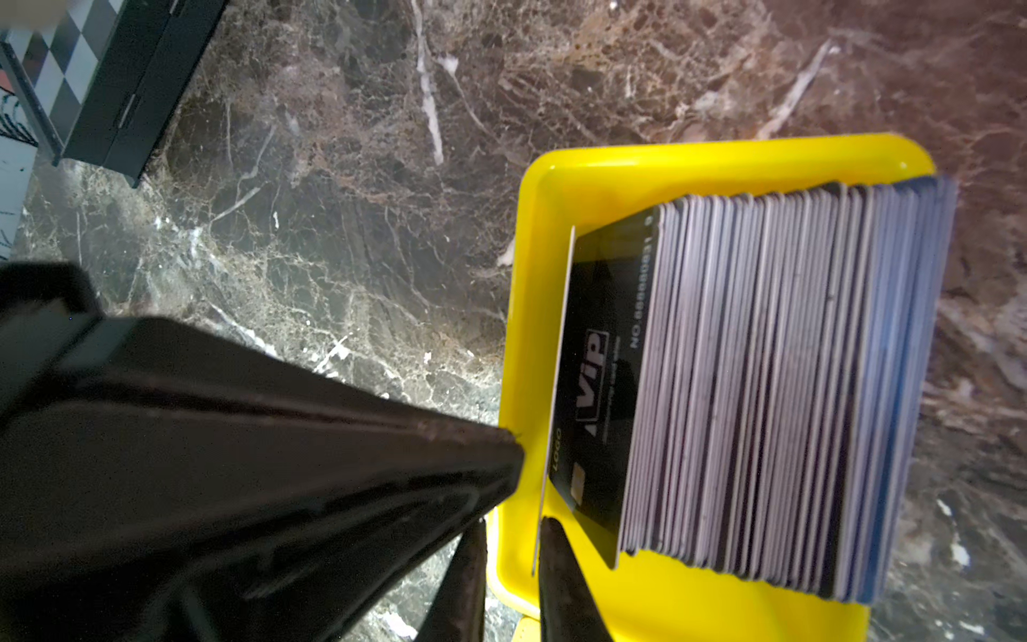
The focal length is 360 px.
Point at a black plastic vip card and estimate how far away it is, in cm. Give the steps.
Position in the image: (615, 252)
Edges: (580, 522), (618, 221)
Apparent span = sqrt((618 - 580)^2 + (522 - 221)^2) = 303 px
Real span: about 8.7 cm
Depth = focal length * real span / apparent span = 360 * 8.7 / 303 = 10.3 cm
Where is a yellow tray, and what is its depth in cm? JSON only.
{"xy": [736, 613], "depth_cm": 10.5}
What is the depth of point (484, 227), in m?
0.160
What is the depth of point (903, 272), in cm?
7.5
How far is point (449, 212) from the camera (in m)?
0.166
